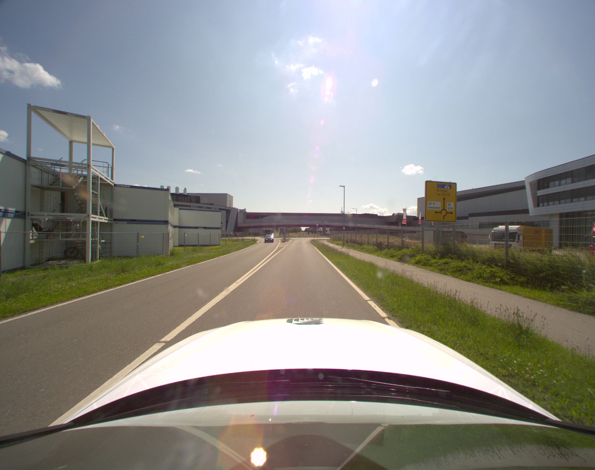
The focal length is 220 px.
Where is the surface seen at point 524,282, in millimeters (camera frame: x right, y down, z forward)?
(6721, 1453, 6711)

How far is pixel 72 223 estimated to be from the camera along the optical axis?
14.3 m

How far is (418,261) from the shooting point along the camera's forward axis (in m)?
11.3

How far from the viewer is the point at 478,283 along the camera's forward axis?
7066 mm

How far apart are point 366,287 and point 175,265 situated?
351 inches

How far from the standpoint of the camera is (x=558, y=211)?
163ft

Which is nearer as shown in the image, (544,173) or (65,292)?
(65,292)

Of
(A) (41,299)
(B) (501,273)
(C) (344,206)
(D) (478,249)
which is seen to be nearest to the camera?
(A) (41,299)

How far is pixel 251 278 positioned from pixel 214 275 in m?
1.60

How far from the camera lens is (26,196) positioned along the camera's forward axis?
1149cm

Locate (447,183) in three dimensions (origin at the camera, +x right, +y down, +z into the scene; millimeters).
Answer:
(8444, -2866, 12873)

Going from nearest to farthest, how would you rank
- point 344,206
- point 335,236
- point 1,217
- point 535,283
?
point 535,283, point 1,217, point 344,206, point 335,236

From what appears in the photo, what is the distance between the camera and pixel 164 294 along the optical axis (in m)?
5.75

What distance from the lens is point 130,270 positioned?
28.1ft

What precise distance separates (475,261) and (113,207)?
74.9ft

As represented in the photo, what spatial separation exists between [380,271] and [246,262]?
7.14m

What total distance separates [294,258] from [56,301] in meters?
10.3

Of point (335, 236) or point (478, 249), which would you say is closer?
point (478, 249)

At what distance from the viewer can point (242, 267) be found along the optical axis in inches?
402

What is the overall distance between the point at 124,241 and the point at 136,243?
704 mm

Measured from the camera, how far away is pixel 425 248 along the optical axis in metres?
12.4

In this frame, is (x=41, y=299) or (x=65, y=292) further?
(x=65, y=292)

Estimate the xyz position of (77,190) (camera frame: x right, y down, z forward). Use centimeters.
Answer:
(-1300, -248, 1293)
